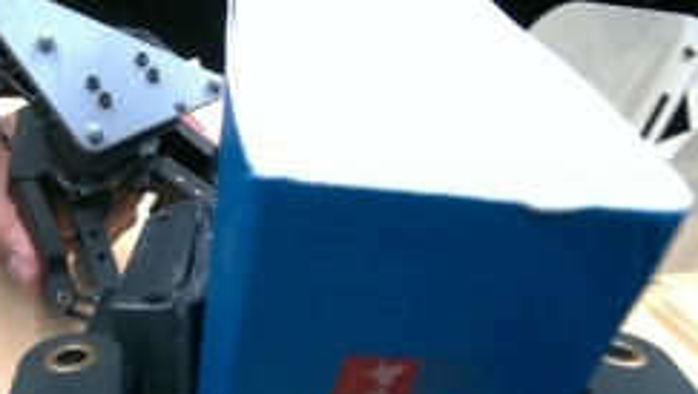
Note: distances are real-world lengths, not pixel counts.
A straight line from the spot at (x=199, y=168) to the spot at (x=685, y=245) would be 13.6 in long.
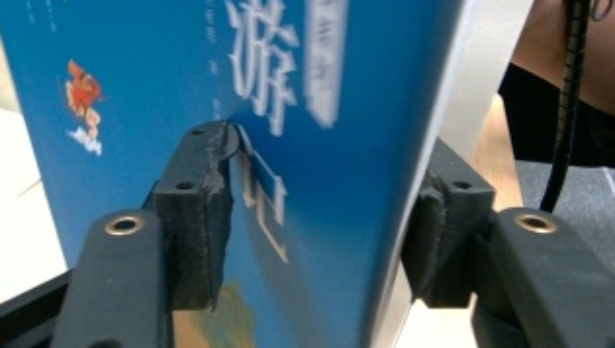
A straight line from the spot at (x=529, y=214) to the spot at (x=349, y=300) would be 1.6 in long.
